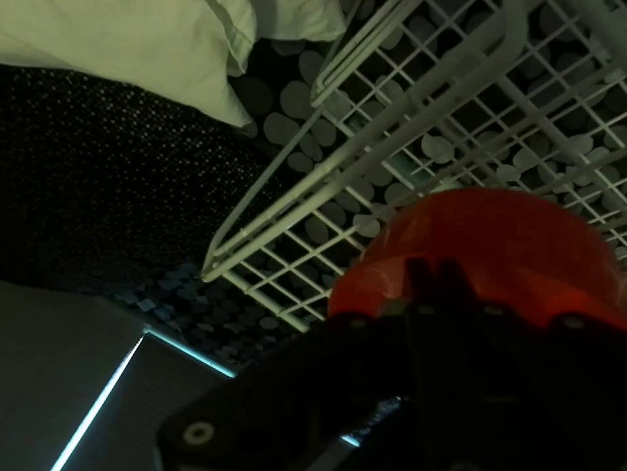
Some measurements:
the surface at (196, 348) depth value:
121 centimetres.
distance from camera to the surface at (520, 181):
55 centimetres.
sensor-to-surface at (155, 132) distance:
56 centimetres.
depth reading for the surface at (230, 418):
9 centimetres.
the surface at (38, 312) observed depth:
112 centimetres.
the surface at (534, 183) camera distance:
55 centimetres.
